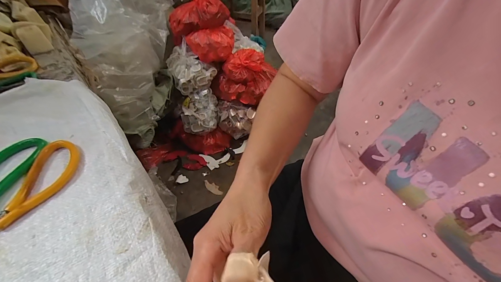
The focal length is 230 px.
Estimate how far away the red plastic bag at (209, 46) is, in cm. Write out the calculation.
Endpoints: (185, 40), (234, 40)
True size ≈ 22.8 cm
Apparent size = 234 − 185 = 49 px
Distance from the camera = focal length × true size / apparent size = 230 × 22.8 / 49 = 107.0 cm
